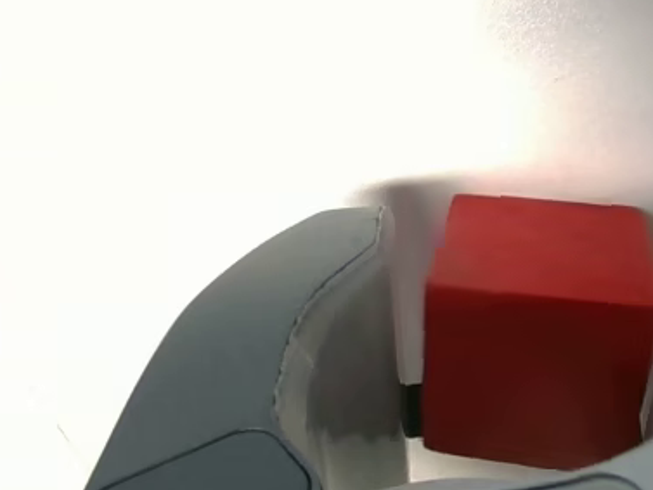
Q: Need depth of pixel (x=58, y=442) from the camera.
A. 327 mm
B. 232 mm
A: B
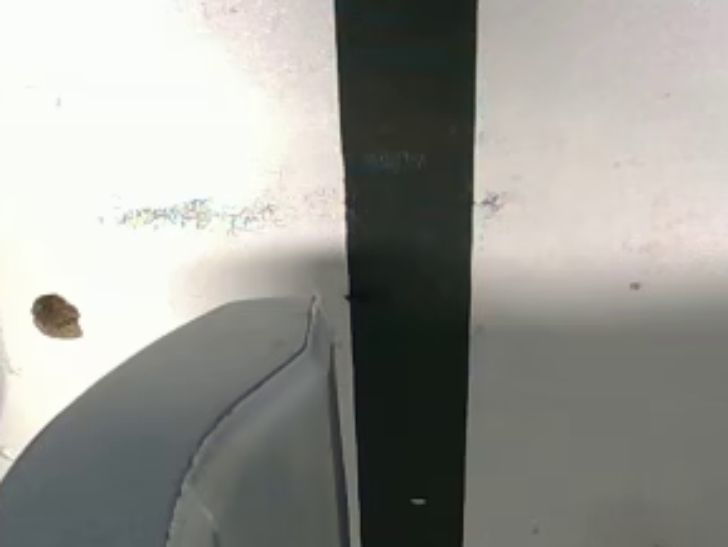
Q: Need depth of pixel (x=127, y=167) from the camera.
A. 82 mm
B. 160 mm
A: B
